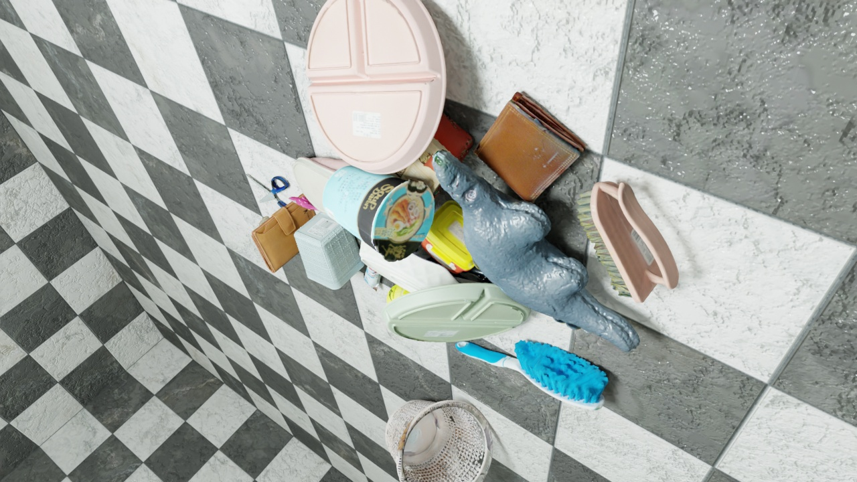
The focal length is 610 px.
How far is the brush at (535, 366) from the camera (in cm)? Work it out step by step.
Opposite edges: (461, 341), (600, 407)
Actual span parallel to the image plane ≈ 25.8 cm
Apparent span = √((600 − 461)² + (407 − 341)²) = 154 px
Distance = focal length × actual span / apparent span = 610 × 25.8 / 154 = 102.2 cm
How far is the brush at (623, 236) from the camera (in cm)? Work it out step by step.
Opposite edges: (596, 182), (652, 290)
Actual span parallel to the image plane ≈ 13.5 cm
Apparent span = √((652 − 596)² + (290 − 182)²) = 122 px
Distance = focal length × actual span / apparent span = 610 × 13.5 / 122 = 67.5 cm
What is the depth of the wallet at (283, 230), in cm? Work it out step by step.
Opposite edges: (261, 255), (313, 210)
Actual span parallel to the image plane ≈ 13.1 cm
Apparent span = √((313 − 261)² + (255 − 210)²) = 69 px
Distance = focal length × actual span / apparent span = 610 × 13.1 / 69 = 115.8 cm
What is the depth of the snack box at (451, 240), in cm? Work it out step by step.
Opposite edges: (443, 203), (460, 272)
Actual span parallel to the image plane ≈ 10.3 cm
Apparent span = √((460 − 443)² + (272 − 203)²) = 71 px
Distance = focal length × actual span / apparent span = 610 × 10.3 / 71 = 88.5 cm
